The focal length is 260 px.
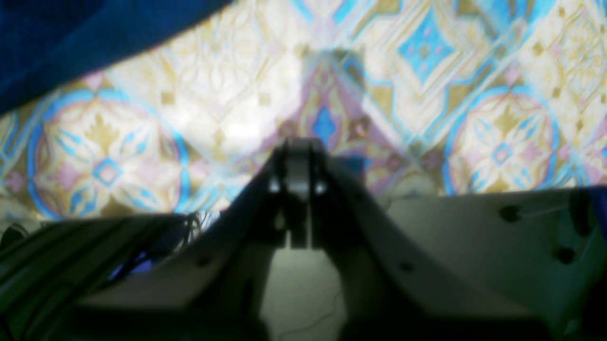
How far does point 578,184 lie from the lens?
0.188 m

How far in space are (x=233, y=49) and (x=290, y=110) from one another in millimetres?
46

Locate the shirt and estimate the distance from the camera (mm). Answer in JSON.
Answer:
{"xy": [71, 38], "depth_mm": 131}

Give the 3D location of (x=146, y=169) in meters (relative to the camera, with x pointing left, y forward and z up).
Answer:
(0.091, 0.150, 0.001)

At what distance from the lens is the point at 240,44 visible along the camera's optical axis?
0.477ft

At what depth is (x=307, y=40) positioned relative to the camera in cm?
14.9

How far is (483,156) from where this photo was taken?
17.5cm

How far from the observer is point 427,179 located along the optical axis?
0.565 feet

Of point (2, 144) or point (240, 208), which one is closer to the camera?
point (240, 208)

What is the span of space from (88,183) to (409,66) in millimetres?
200

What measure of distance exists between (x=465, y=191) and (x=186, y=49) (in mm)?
196

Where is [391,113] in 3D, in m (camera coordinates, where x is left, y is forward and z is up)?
(-0.054, 0.162, 0.036)

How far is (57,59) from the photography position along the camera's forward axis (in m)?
0.133

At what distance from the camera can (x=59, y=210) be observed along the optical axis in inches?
5.81

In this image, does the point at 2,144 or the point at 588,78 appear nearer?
the point at 2,144

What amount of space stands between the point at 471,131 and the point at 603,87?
0.107m

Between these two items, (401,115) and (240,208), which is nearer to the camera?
(240,208)

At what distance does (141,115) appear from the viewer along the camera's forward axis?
0.144 metres
